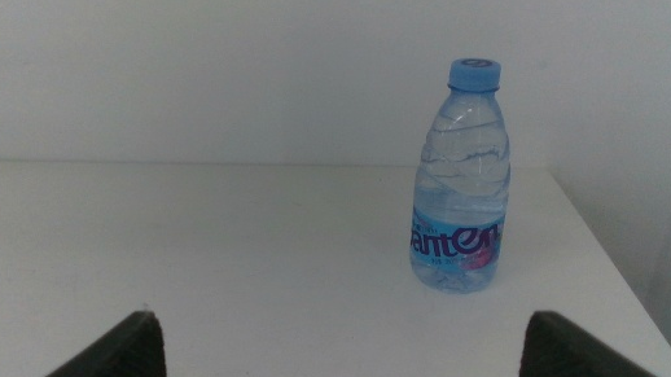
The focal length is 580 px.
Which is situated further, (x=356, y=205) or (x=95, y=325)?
(x=356, y=205)

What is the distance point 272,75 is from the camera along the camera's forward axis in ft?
1.991

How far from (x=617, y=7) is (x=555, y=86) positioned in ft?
0.289

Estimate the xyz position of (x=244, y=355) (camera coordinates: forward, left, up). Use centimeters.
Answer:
(38.1, 6.0, -11.0)

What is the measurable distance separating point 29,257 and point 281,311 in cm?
22.2

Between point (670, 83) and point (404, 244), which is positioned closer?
point (404, 244)

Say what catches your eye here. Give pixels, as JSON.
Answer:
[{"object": "water bottle", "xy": [459, 179]}]

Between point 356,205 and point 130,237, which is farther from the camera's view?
point 356,205

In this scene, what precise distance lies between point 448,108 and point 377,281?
0.483ft

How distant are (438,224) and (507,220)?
160 millimetres

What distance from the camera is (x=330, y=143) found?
64.2 centimetres

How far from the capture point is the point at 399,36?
586mm

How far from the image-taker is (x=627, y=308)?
1.430 feet

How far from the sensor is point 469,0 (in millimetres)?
569

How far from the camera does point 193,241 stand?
507 mm

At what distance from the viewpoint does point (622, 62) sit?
592mm

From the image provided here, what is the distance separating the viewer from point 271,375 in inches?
14.46

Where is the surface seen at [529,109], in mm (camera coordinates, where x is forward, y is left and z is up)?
(618, -200, 81)
